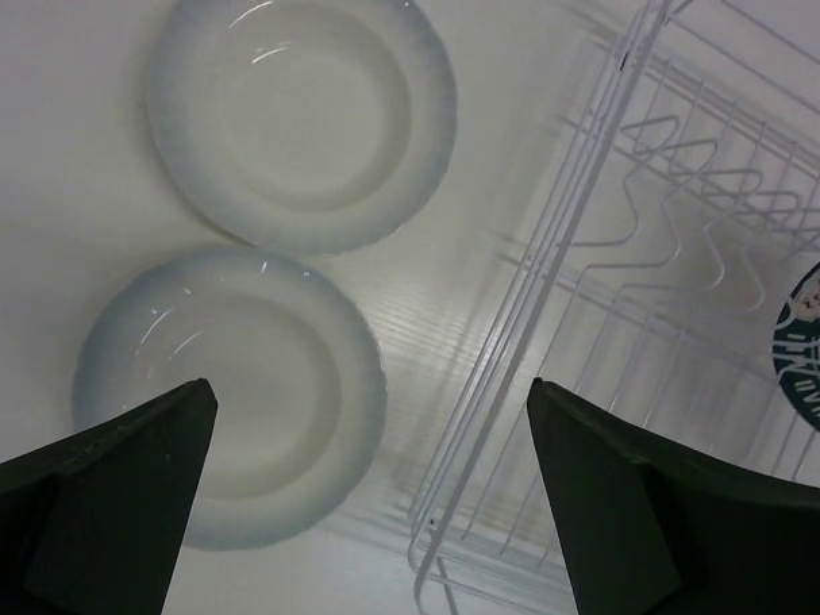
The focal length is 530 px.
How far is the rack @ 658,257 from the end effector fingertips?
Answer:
33.1 cm
